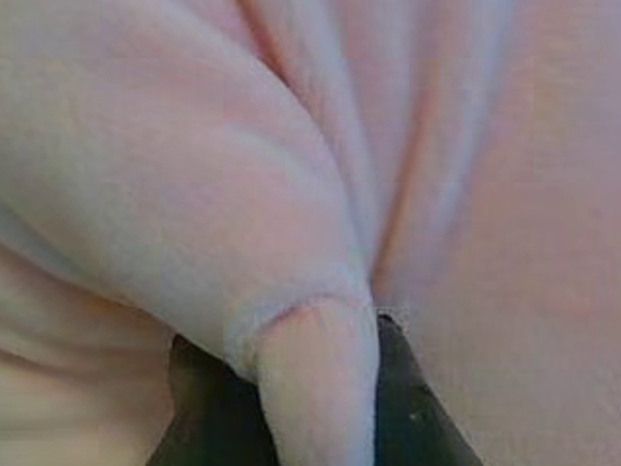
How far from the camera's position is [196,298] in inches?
2.69

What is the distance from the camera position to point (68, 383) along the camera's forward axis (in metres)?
0.108

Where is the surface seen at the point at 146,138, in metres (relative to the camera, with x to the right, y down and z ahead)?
(-0.015, -0.009, 0.073)

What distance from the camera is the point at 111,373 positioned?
0.341 ft

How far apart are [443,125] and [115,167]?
0.045 metres

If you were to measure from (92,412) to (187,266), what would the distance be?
4.9cm

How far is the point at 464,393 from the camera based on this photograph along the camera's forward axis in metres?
0.099

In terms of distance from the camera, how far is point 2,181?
85 millimetres

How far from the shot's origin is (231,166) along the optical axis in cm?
7.2

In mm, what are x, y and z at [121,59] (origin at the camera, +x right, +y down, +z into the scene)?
(-18, -17, 76)

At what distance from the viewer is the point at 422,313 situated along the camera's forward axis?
0.103 metres

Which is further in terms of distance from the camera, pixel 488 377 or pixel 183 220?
pixel 488 377

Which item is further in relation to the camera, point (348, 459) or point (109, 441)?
point (109, 441)

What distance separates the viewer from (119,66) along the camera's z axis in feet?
0.248

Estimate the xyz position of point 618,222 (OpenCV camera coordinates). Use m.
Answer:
(0.038, -0.001, 0.104)

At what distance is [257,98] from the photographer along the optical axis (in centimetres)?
7.8

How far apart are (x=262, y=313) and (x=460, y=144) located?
1.84 inches

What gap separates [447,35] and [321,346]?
0.170 ft

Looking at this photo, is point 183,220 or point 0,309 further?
point 0,309
